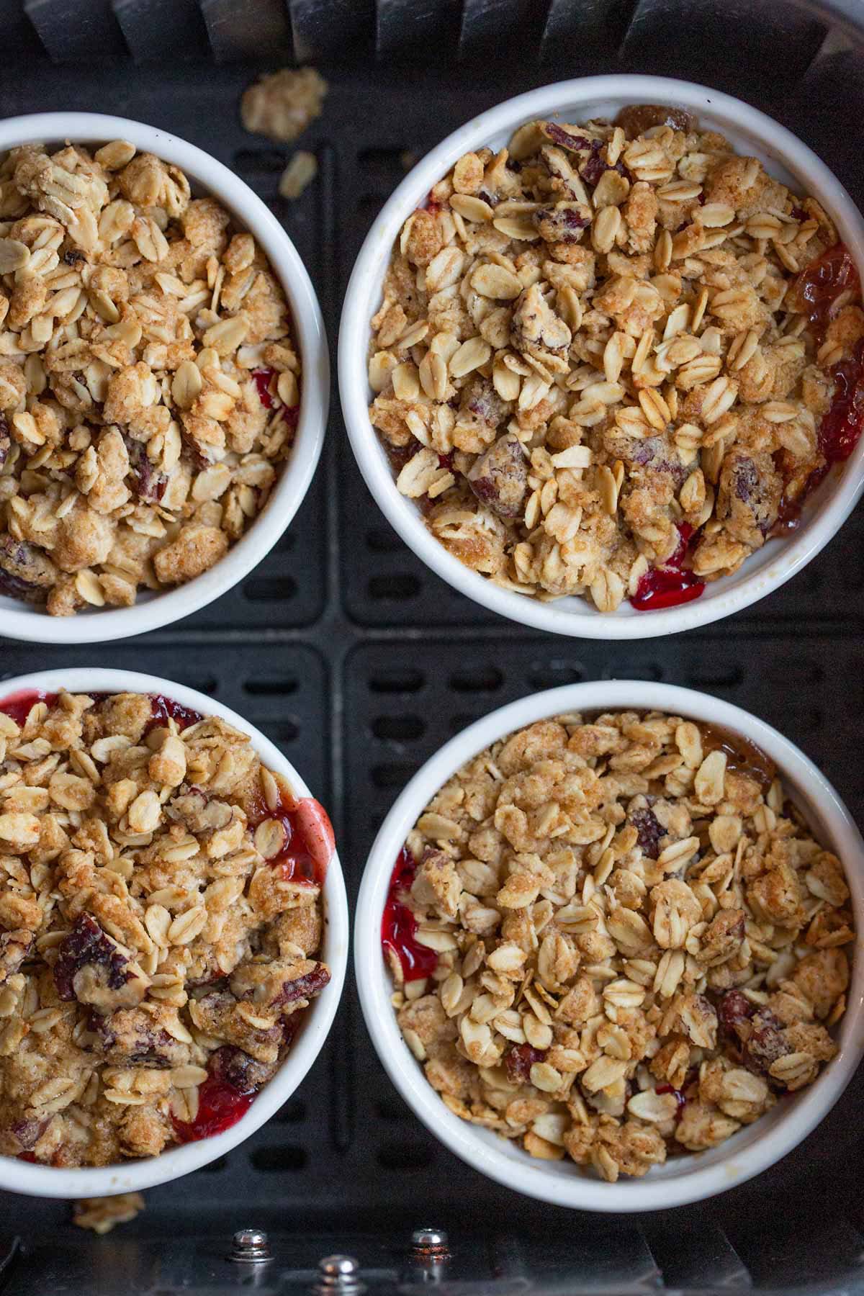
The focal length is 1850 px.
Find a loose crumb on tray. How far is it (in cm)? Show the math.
Pixel: (284, 103)
Edge pixels: (244, 127), (324, 81)
Size in the image = √((324 − 244)² + (127 − 81)²) = 92 px
Real size ≈ 1.8 cm
Distance = focal length × real size ÷ size in the image = 1850 × 1.8 ÷ 92 = 36.2 cm
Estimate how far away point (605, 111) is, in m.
0.333
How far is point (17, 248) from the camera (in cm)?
32.0
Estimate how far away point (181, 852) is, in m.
0.325
